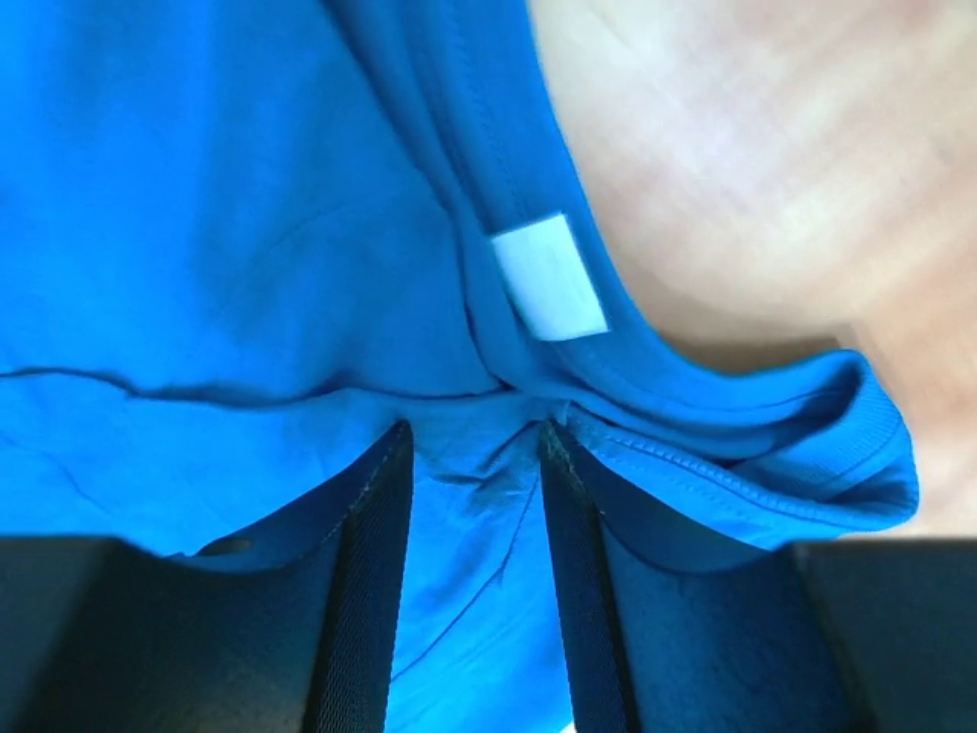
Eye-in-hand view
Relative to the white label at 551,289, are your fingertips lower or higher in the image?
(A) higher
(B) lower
(B)
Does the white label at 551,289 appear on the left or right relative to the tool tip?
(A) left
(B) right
(B)
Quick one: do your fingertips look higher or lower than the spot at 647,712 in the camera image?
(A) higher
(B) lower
(A)
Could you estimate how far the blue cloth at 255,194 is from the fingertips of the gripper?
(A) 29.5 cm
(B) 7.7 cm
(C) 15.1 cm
(B)
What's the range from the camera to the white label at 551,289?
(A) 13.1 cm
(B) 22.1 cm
(A)
